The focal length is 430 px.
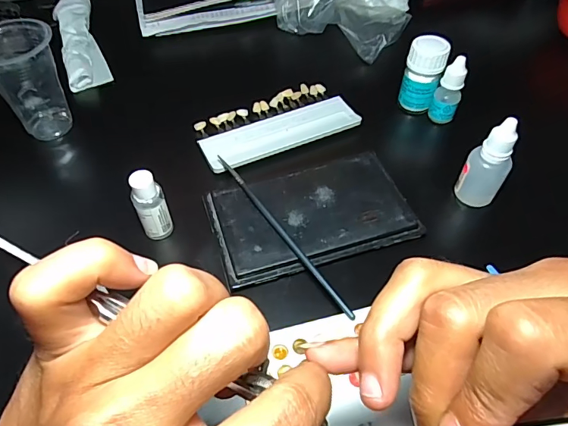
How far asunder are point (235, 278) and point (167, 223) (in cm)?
7.1

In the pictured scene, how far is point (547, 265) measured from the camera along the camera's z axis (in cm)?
15.8

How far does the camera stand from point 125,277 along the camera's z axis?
0.134m

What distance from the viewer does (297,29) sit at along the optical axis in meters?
0.506

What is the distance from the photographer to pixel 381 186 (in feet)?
1.160

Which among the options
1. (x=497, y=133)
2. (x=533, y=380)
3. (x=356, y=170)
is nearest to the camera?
(x=533, y=380)

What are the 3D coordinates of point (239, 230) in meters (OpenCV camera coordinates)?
(-0.034, 0.013, 0.326)

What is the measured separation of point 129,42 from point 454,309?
0.503 m

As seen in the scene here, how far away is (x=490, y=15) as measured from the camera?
23.91 inches

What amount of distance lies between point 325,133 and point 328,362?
275mm

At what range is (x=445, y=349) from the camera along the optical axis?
14.3 cm

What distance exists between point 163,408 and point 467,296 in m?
0.102

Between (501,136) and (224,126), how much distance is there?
9.38 inches

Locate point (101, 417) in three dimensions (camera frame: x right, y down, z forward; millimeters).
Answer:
(-49, 55, 114)

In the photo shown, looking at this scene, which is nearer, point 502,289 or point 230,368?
point 230,368

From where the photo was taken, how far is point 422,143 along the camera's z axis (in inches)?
17.50

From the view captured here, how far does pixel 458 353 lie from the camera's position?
14.2 centimetres

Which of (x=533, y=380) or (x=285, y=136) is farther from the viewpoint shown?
(x=285, y=136)

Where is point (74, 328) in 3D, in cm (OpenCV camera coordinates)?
(-6.6, 3.6, 13.2)

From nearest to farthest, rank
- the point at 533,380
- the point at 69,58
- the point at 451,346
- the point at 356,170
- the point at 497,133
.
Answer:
the point at 533,380
the point at 451,346
the point at 497,133
the point at 356,170
the point at 69,58

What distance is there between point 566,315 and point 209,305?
101 mm

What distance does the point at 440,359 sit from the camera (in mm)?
144

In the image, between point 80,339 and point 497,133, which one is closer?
point 80,339
